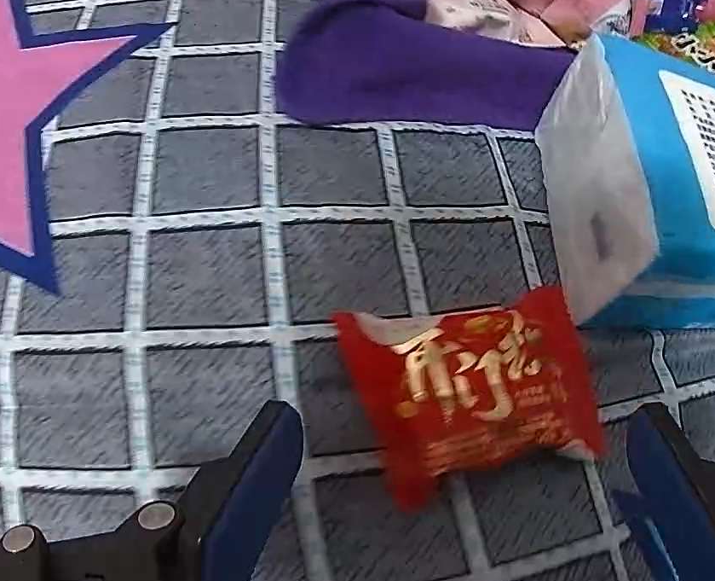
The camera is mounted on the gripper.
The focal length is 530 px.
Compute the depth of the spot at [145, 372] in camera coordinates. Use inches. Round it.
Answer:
Approx. 5in.
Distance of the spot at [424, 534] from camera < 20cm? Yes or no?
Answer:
Yes.
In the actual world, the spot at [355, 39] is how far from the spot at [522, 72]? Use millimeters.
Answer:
Approx. 63mm.
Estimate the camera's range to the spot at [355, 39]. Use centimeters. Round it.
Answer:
Approx. 16cm.
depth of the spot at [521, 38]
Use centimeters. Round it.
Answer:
Approx. 20cm.
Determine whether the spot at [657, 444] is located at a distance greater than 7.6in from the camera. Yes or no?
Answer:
No.
